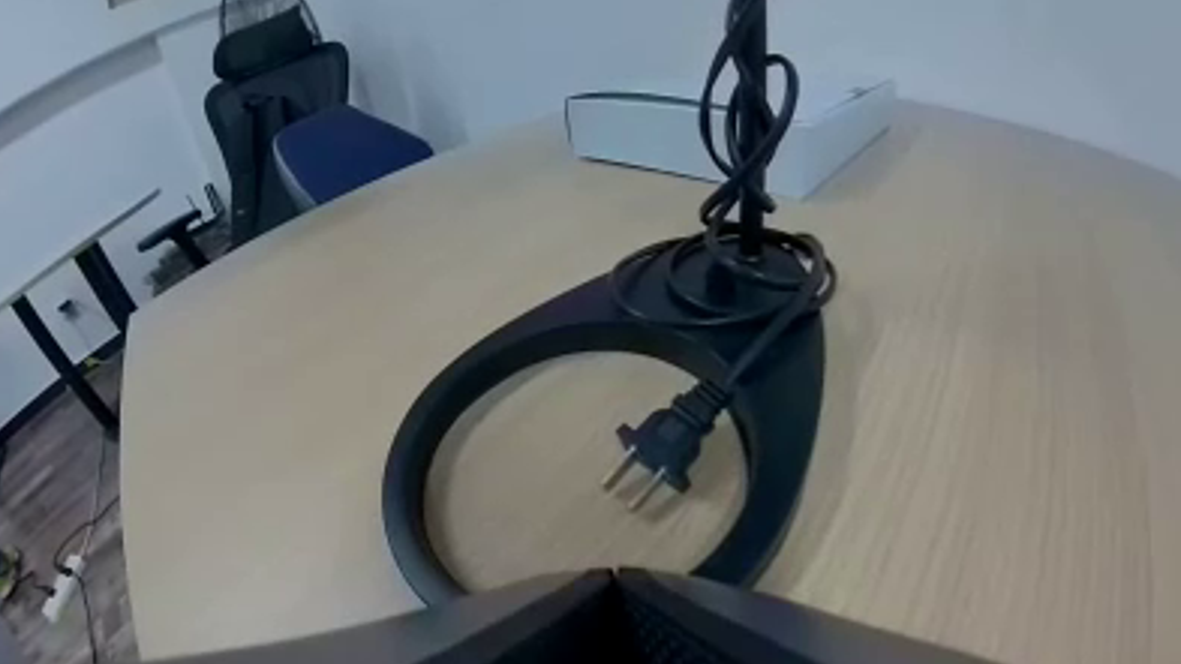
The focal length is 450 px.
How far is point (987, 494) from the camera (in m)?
0.14
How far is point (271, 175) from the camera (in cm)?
101.8
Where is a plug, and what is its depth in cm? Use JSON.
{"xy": [665, 440], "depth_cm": 14.9}
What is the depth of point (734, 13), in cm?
14.2
